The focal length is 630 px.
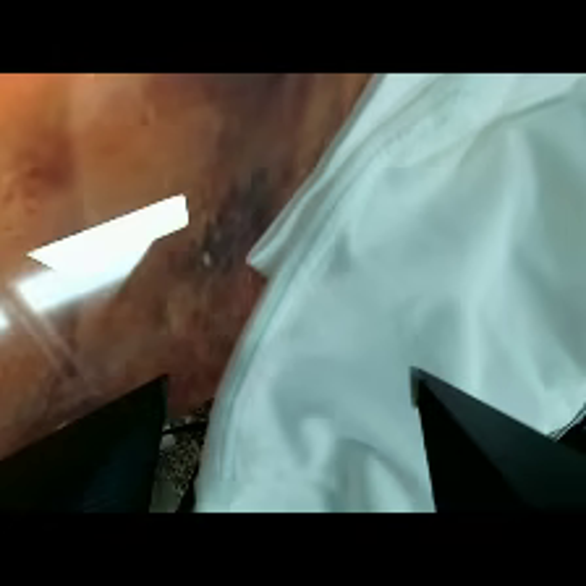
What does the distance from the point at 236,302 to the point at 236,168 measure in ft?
0.167

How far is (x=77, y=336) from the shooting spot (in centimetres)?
18.2

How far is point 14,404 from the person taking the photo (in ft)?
0.592

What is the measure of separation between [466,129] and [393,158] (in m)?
0.042

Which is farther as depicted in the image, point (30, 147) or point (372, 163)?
point (372, 163)

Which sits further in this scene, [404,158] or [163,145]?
[404,158]

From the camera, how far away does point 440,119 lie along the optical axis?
236 millimetres

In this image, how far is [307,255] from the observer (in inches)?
8.92

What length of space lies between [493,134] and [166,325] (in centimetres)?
16.1

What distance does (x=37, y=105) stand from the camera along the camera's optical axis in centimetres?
14.0

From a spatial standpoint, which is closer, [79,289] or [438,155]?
[79,289]

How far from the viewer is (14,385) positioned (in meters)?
0.177

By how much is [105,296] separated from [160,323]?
0.025 meters

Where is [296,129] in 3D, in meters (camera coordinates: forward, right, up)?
(0.194, 0.007, 0.053)

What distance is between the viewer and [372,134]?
0.717ft

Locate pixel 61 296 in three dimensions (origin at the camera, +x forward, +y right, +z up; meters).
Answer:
(0.171, -0.058, 0.002)

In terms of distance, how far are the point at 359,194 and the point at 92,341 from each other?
0.352ft

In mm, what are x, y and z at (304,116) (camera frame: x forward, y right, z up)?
(193, 10, 57)

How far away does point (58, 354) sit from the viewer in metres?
0.181

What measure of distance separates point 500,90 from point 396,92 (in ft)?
0.206

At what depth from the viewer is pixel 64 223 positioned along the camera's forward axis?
6.27 inches
